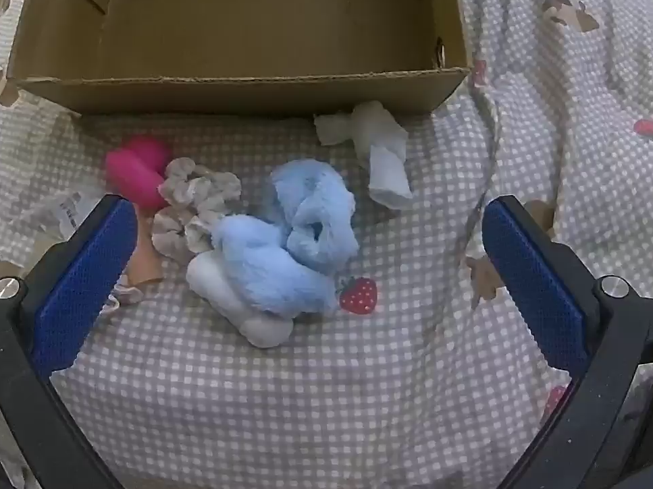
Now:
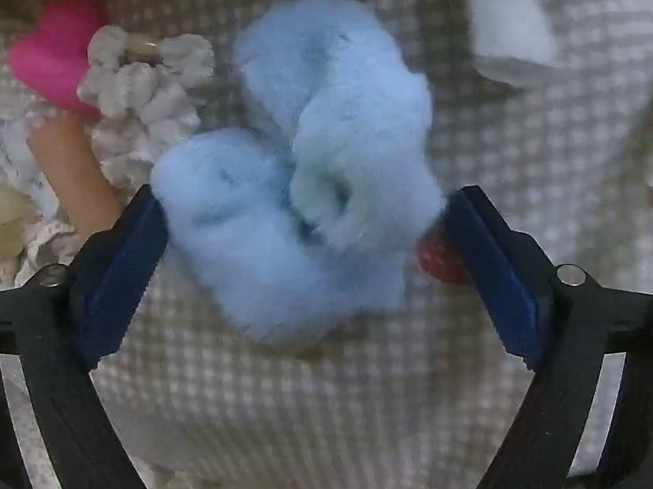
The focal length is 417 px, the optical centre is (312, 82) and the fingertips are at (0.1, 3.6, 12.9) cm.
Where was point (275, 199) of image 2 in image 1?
[279, 244]
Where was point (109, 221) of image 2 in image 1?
[150, 270]
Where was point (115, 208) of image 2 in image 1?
[156, 264]
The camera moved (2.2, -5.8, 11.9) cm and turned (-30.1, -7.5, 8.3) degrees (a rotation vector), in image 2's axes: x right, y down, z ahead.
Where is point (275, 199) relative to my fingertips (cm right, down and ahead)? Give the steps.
Match in image 1: (279, 244)
Lens distortion: small
Corrected for the turn = (279, 244) rotated by (30.1, 7.5, -8.3) degrees = (342, 16)
Disparity in y = 16 - 199 = -183 px
Pixels from centre = 16 - 82 = -66 px
Depth = (focal length · move down - pixels from centre · move ahead) / disparity = (417 · (-5.8) - (-66) · 11.9) / (-183) = (-2418.6 - (-785.4)) / (-183) = -1633.2 / (-183) = 8.9 cm
Right of the camera = (x - centre x) · depth / focal length = (275 - 312) · 8.9 / 417 = -0.8 cm
Down from the camera = (y - centre y) · depth / focal length = (199 - 82) · 8.9 / 417 = 2.5 cm
Offset = (right, down, depth) - fingertips = (-0.8, 2.5, 8.9) - (0.1, 3.6, 12.9) = (-0.9, -1.1, -4.0) cm
If I closed now, would that point be between the fingertips? no
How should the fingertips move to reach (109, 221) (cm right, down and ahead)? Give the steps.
Match in image 1: (150, 270)
Lens distortion: too large to triangulate
Depth ≈ 14.0 cm
Right of the camera ≈ -7.8 cm
Down from the camera ≈ 5.3 cm
Offset = (right, down, depth) - fingertips = (-7.8, 5.3, 14.0) - (0.1, 3.6, 12.9) = (-7.9, 1.7, 1.1) cm
If I closed now, would that point be between the fingertips? no
